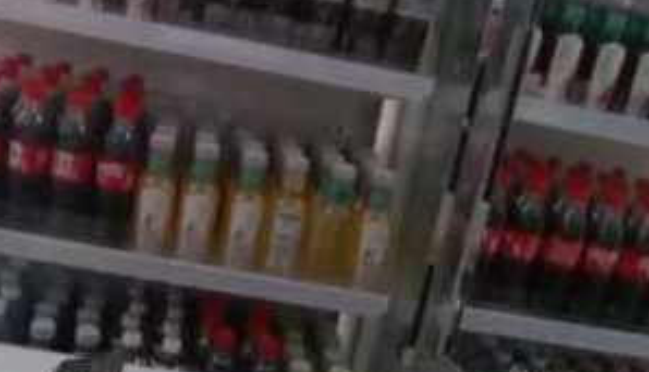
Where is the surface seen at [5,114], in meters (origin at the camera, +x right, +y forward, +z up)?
(-0.493, 1.057, 0.111)

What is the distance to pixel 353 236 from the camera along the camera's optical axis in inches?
46.97

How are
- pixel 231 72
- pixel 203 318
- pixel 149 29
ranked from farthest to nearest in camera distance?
pixel 231 72 > pixel 203 318 > pixel 149 29

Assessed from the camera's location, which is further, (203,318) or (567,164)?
(567,164)

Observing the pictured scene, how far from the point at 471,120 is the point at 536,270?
0.349 m

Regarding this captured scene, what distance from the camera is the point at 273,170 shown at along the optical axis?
1186 millimetres

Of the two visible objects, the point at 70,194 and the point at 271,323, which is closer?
the point at 70,194

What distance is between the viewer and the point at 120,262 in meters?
1.093

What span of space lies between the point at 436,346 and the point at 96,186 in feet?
1.917

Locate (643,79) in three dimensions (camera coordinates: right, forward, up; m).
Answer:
(0.523, 1.268, 0.177)

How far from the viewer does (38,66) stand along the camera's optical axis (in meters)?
1.341

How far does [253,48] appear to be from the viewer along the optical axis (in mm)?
1093

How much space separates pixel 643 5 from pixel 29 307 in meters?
1.163

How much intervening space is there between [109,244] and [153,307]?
9.19 inches

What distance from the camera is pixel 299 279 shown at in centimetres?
117.6

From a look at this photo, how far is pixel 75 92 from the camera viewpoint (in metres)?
1.128

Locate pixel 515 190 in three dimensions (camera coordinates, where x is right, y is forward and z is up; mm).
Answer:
(312, 1251, -7)

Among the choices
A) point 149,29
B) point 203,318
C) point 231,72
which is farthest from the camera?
point 231,72

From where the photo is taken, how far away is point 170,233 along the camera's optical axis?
44.80 inches

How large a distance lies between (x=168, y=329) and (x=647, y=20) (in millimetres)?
955

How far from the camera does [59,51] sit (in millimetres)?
1355

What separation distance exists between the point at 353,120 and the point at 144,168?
20.48 inches
